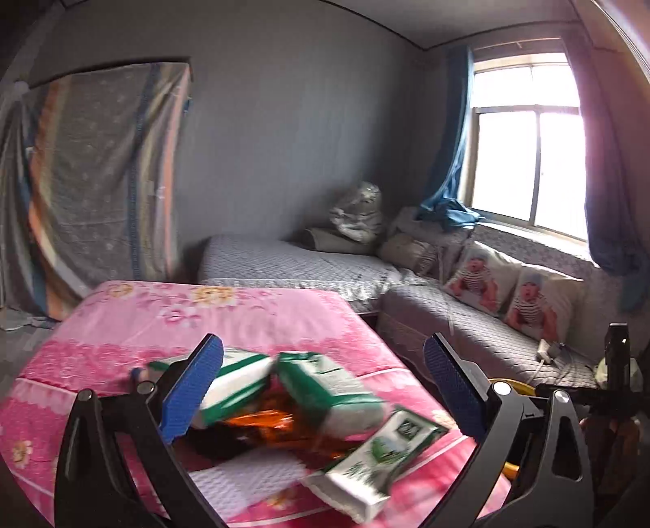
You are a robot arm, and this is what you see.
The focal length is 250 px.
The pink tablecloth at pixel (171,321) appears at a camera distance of 43 cm.
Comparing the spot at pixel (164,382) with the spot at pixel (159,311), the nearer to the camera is the spot at pixel (164,382).
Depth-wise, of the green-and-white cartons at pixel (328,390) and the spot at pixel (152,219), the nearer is the green-and-white cartons at pixel (328,390).
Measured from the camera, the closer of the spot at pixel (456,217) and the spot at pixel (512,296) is the spot at pixel (512,296).
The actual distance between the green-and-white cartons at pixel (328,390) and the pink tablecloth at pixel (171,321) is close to 37 cm.
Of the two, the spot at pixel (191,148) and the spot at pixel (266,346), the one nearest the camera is the spot at pixel (266,346).
